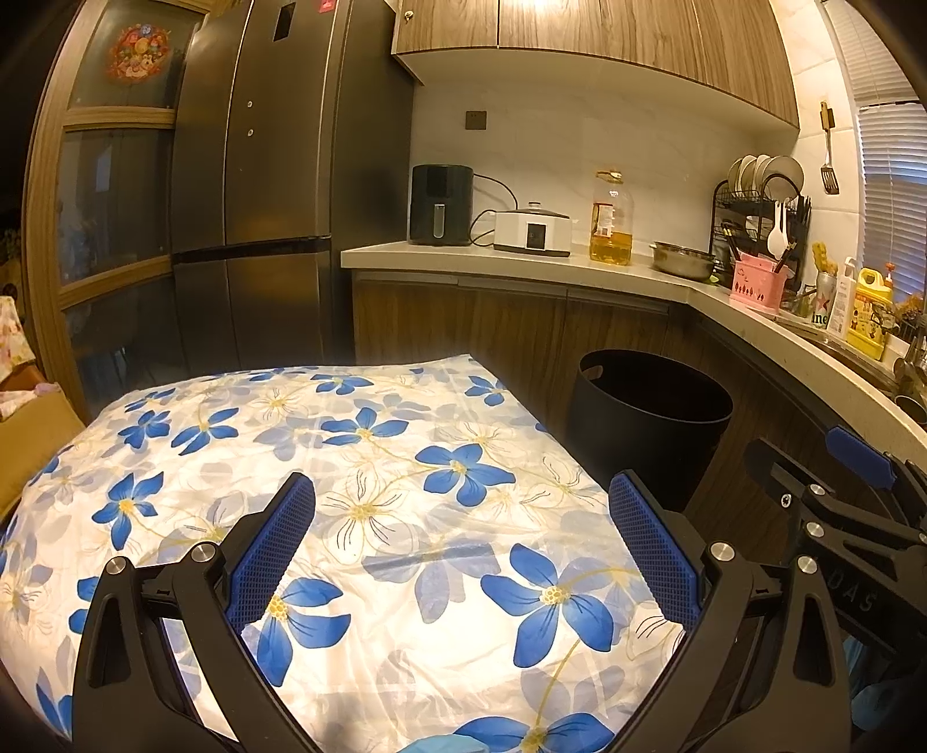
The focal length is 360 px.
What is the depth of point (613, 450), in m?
0.379
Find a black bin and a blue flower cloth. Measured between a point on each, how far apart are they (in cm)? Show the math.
Black bin: at (635, 395), depth ≈ 54.0 cm
Blue flower cloth: at (462, 464), depth ≈ 37.1 cm
Gap across the image ≈ 29.2 cm
Depth gap = 54.0 − 37.1 = 16.9 cm
Total distance = √(gap across the image² + depth gap²) = √(29.2² + 16.9²) = 33.7 cm
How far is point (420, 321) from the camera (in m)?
1.017
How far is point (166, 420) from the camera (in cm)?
37.3
